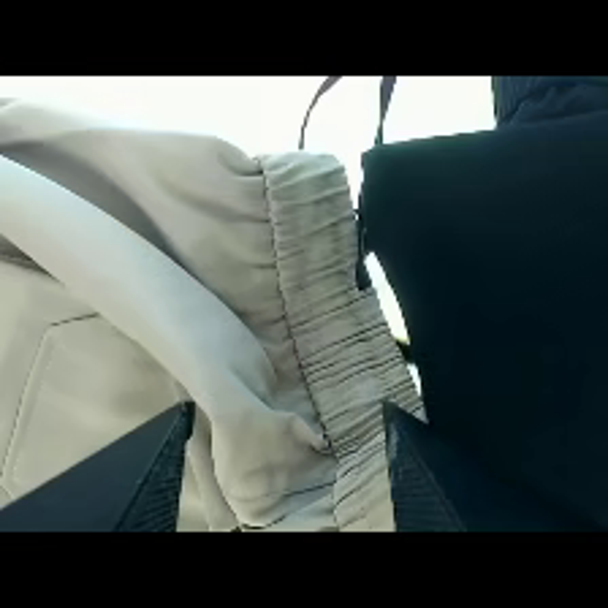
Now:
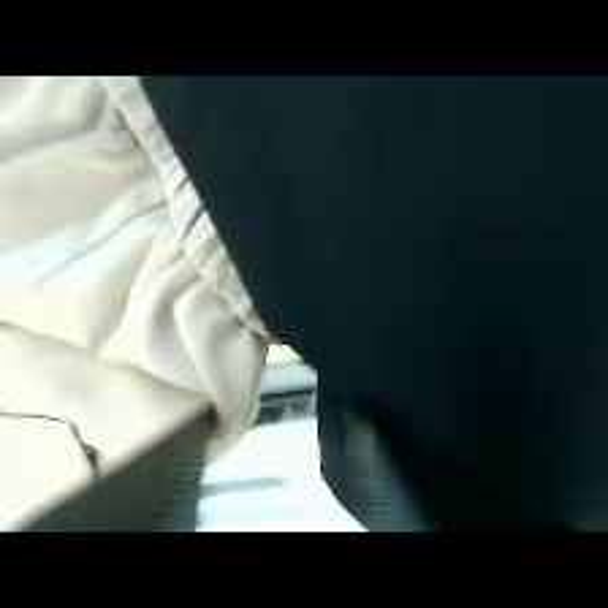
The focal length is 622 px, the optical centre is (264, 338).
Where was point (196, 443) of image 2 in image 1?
on the gripper
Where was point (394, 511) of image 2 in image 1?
on the gripper
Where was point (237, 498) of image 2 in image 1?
out of view
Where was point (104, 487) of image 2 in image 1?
on the gripper
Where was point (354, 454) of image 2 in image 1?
on the gripper
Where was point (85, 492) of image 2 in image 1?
on the gripper
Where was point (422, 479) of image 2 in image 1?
on the gripper
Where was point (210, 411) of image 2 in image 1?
on the gripper
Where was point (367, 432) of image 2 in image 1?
on the gripper
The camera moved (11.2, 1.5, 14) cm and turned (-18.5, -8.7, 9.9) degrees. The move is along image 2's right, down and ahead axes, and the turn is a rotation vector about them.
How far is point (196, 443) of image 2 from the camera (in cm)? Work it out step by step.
In image 1: it moves with the camera, so can't triangulate
Depth ~ 13.6 cm
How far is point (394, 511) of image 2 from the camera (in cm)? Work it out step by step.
In image 1: it moves with the camera, so can't triangulate
Depth ~ 12.5 cm
